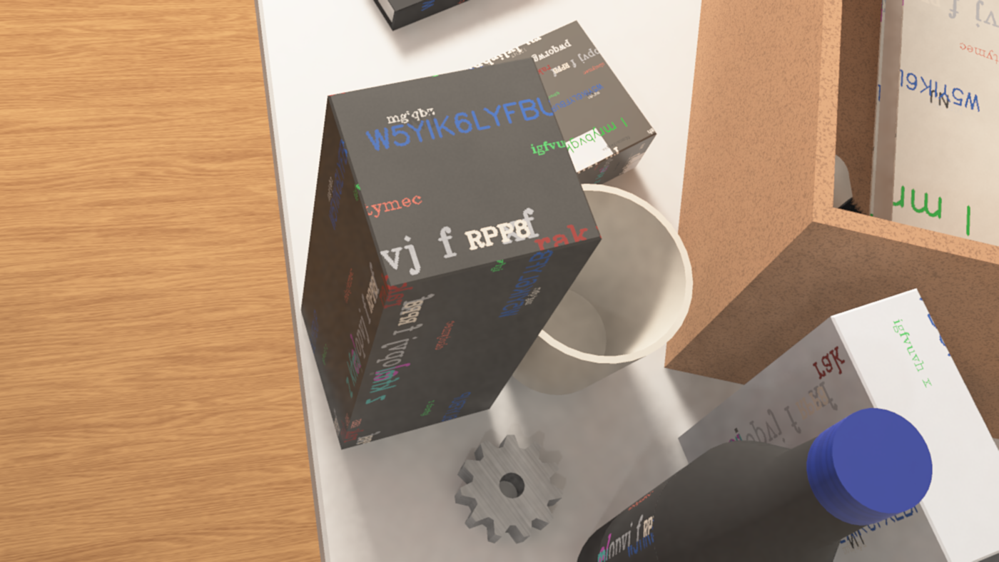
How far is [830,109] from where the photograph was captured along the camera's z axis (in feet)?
1.507

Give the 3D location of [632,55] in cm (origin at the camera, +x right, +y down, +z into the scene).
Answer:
(7.2, -12.1, 65.9)

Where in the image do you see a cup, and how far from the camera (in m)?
(614, 298), 0.577 m

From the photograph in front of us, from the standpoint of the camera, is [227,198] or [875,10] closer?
[875,10]

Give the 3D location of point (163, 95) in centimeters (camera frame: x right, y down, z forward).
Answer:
(-39.3, -21.7, 143.3)

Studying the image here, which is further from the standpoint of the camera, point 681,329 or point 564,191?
point 681,329

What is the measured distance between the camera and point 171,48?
57.42 inches

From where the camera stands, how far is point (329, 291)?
1.566 feet

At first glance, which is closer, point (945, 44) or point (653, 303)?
point (653, 303)

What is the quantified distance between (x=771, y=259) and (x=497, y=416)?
0.159 metres

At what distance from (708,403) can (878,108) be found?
0.162 meters

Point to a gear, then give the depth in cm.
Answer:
(501, 506), 53.5 cm

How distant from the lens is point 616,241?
0.552 meters

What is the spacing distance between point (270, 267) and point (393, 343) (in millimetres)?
982

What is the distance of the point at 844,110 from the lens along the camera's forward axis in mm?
669

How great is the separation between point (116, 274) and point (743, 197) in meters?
0.970

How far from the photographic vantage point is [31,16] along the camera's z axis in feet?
4.722

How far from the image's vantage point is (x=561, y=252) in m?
0.390

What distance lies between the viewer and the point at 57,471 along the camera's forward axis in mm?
1252
